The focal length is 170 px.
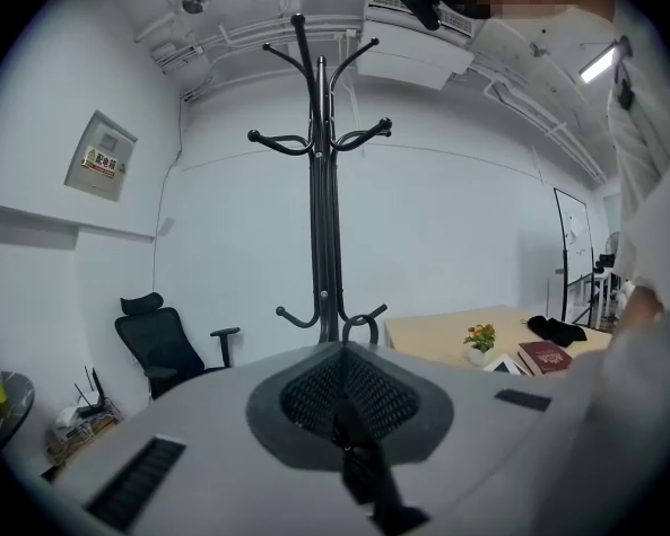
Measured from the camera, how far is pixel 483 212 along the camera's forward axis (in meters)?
1.194

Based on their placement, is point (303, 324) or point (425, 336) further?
point (425, 336)

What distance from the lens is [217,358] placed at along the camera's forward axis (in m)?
1.154

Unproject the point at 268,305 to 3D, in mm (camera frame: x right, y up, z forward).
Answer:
(-477, -269, 1171)

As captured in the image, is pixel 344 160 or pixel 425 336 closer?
pixel 425 336

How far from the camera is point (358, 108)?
116.9 cm

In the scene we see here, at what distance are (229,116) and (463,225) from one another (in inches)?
93.87

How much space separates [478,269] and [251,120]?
2.418 m

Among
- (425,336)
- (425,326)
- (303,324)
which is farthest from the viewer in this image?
(425,326)

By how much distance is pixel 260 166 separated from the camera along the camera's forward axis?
1.178 meters

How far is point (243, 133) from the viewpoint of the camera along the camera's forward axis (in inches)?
46.02

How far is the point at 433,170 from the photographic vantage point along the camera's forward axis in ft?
3.914

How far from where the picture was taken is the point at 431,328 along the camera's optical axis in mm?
905

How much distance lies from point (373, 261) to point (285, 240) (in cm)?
64.1

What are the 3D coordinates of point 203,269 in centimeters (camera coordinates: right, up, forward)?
(-102.5, -1.7, 115.4)

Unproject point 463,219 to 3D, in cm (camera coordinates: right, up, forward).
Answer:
(108.2, 40.2, 119.1)

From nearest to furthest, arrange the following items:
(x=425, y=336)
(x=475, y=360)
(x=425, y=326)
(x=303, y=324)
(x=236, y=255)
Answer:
(x=303, y=324), (x=475, y=360), (x=425, y=336), (x=425, y=326), (x=236, y=255)

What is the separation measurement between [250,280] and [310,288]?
0.443 m

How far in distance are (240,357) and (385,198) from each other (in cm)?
166.8

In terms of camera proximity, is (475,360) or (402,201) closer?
(475,360)

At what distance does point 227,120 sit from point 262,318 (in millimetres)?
1863

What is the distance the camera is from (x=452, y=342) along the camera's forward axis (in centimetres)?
68.4

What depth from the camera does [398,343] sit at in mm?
774
